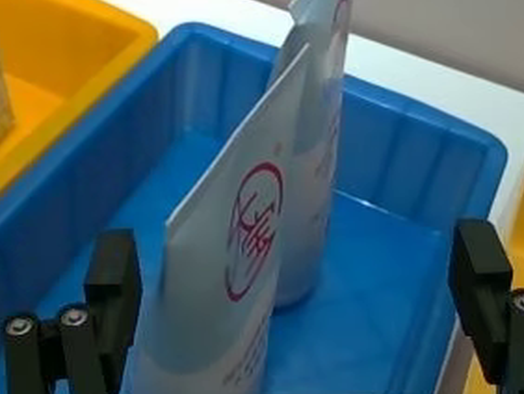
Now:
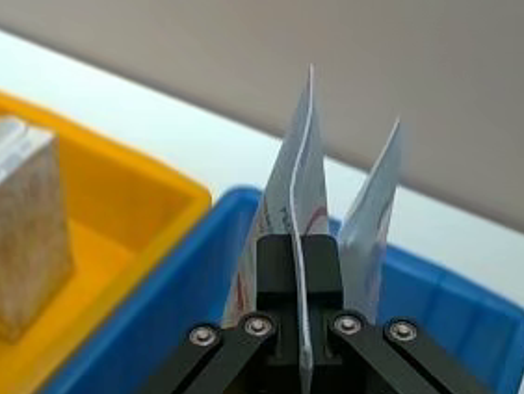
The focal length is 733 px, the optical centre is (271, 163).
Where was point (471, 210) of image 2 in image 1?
[438, 60]
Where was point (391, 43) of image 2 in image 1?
out of view
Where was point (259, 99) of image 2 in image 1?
out of view
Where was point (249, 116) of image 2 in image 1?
out of view
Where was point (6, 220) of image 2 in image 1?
out of view
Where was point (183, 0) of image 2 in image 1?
out of view
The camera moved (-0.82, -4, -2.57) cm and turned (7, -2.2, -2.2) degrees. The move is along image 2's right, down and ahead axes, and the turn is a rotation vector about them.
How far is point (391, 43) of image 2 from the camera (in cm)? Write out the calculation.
Same point in image 1: out of view, so can't triangulate
Depth by eye ≈ 49.4 cm
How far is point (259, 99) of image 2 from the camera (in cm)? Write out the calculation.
Same point in image 1: out of view, so can't triangulate
Depth by eye ≈ 56.4 cm
